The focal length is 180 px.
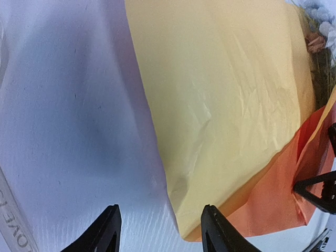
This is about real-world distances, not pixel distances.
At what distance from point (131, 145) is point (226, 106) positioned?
0.295 feet

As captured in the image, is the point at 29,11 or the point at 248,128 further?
the point at 248,128

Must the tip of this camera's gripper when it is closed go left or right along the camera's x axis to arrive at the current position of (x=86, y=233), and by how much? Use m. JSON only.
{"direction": "left", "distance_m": 0.034}

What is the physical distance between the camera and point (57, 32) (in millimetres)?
96

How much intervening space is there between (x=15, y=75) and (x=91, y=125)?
0.064 meters

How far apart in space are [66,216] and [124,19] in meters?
0.147

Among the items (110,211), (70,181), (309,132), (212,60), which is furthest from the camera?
(309,132)

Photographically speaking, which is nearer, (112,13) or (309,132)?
(112,13)

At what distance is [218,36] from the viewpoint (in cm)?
14.9

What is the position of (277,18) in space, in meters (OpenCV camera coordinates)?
(0.170, -0.156, 0.199)

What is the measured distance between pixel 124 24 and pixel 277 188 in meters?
0.250

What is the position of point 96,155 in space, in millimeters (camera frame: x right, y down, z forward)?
(-44, 21, 110)

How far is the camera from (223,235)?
6.2cm

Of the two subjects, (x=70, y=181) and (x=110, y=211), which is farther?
(x=70, y=181)

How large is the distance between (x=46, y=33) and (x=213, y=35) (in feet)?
0.450

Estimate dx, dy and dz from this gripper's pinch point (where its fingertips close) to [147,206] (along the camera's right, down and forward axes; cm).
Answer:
(-1.3, 1.2, 3.1)

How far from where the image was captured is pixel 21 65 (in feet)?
0.287

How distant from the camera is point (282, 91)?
0.193 m

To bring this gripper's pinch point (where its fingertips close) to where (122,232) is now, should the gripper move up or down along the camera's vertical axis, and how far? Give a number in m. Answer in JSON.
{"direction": "down", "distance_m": 0.031}

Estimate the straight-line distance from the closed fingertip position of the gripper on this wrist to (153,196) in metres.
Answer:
0.034

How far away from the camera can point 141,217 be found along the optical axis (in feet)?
0.402

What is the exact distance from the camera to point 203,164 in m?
0.144

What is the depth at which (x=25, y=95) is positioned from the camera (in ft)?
0.295

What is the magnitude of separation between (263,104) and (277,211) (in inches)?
6.04

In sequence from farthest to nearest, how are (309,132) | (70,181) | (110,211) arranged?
1. (309,132)
2. (70,181)
3. (110,211)

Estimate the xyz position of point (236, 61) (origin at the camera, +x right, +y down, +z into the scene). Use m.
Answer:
(0.071, -0.060, 0.158)

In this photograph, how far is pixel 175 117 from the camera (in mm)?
132
